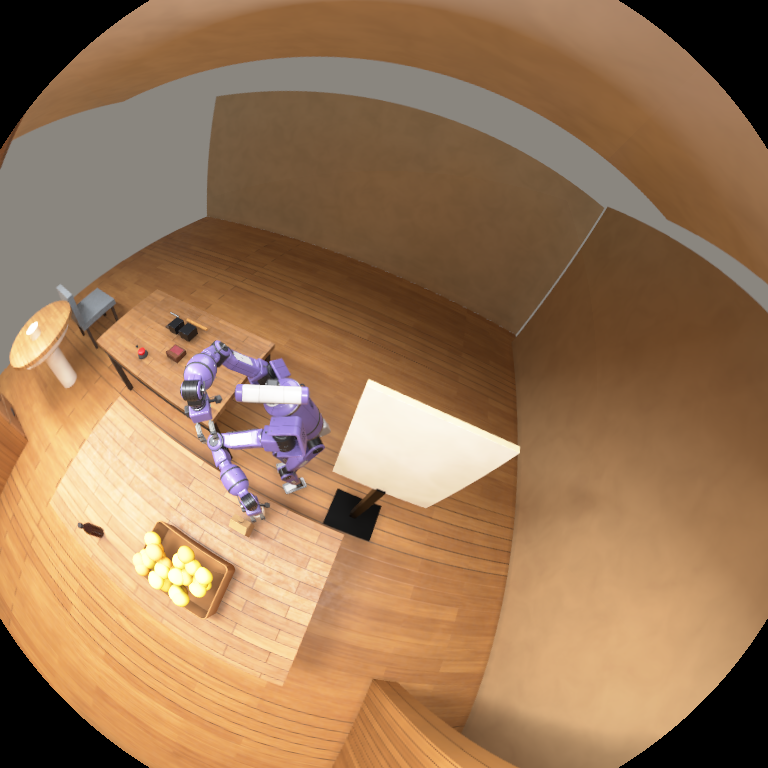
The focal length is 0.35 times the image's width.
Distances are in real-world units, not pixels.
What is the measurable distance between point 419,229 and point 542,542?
16.249ft

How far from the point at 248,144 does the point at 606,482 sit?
7649 millimetres

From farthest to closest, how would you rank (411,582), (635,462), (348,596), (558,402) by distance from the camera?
1. (558,402)
2. (411,582)
3. (348,596)
4. (635,462)

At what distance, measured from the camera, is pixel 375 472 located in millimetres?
1352

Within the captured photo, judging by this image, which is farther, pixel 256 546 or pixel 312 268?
pixel 312 268

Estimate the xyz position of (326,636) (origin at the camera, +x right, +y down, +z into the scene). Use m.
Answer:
(-0.465, 2.042, 1.482)

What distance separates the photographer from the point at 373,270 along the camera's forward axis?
4966 millimetres

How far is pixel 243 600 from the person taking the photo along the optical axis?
0.965m

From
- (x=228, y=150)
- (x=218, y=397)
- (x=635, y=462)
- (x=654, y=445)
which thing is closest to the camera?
(x=218, y=397)

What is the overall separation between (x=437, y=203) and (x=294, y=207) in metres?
2.857

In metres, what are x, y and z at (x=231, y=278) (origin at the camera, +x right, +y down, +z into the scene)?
(-2.480, -1.716, 3.701)

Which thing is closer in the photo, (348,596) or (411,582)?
(348,596)

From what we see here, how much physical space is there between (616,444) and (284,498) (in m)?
2.957

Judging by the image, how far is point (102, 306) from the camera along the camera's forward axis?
204.5cm

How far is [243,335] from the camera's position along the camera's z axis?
6.848 ft

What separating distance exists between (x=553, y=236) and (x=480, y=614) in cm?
543.4

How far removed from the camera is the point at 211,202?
465.8 centimetres

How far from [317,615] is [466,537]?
1.613 m

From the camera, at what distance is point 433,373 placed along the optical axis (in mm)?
3658

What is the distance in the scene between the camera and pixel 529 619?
4.968ft

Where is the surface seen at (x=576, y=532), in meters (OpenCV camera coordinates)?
(1.660, 1.281, 1.676)

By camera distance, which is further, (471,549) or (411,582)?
(471,549)

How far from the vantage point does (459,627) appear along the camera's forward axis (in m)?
1.742
